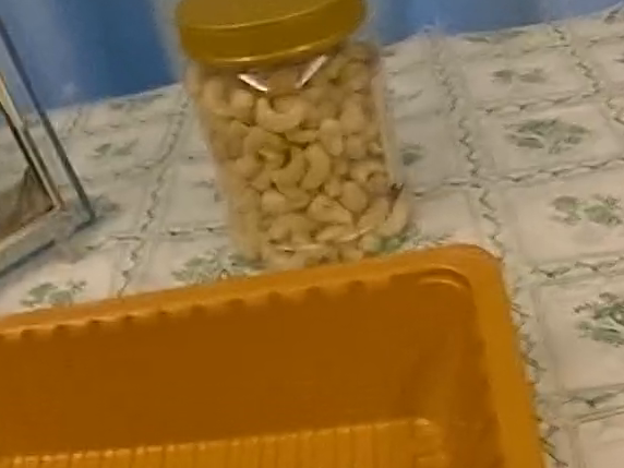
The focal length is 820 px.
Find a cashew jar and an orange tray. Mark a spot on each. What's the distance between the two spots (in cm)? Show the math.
Cashew jar: at (284, 84), depth ≈ 36.2 cm
Orange tray: at (212, 448), depth ≈ 33.9 cm
Offset across the image ≈ 16.4 cm
Depth offset = 36.2 - 33.9 = 2.3 cm
Total distance = sqrt(offset across the image^2 + depth offset^2) = sqrt(16.4^2 + 2.3^2) = 16.6 cm
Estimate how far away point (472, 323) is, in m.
0.270
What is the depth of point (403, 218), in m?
0.417
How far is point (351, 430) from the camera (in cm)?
32.5
